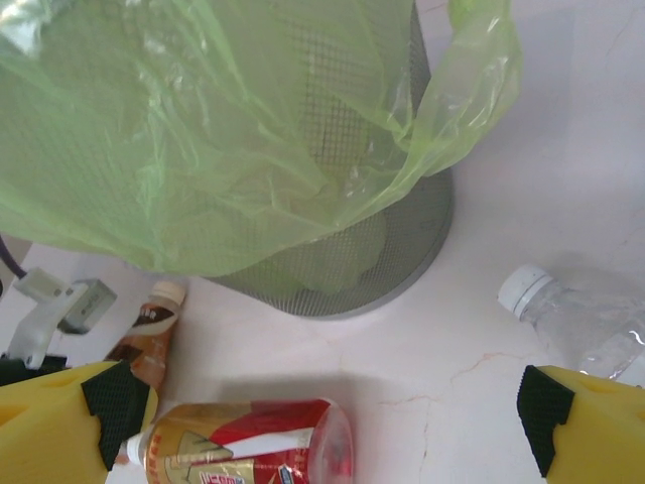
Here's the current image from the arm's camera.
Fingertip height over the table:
204 mm.
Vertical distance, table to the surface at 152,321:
35 mm.
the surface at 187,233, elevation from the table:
185 mm.
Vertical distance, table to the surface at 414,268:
16 mm.
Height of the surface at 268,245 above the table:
154 mm.
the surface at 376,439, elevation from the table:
0 mm.
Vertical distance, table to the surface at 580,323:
50 mm.
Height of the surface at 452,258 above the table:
0 mm.
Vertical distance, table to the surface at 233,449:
70 mm.
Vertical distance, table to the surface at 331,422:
40 mm.
